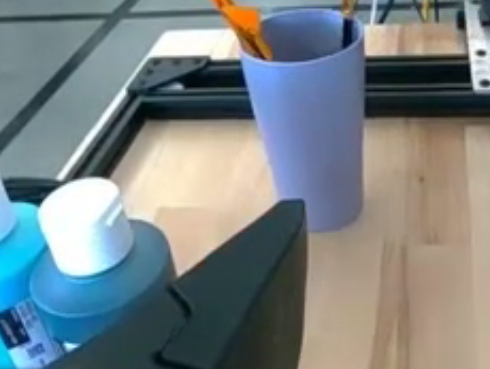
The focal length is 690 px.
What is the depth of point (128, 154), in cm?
55.4
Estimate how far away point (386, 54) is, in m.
0.65
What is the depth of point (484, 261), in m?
0.42
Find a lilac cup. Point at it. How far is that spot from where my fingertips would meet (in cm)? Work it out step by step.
Where the fingertips would meet: pixel (411, 231), depth: about 11.0 cm
Lilac cup: pixel (303, 120), depth: about 41.0 cm
Ahead = object depth - fingertip depth = 41.0 - 11.0 = 30.0 cm
Right of the fingertips: about -3.6 cm
Down from the fingertips: about -1.3 cm
Straight-line distance = sqrt(ahead^2 + right^2 + down^2) = sqrt(30.0^2 + (-3.6)^2 + (-1.3)^2) = 30.2 cm
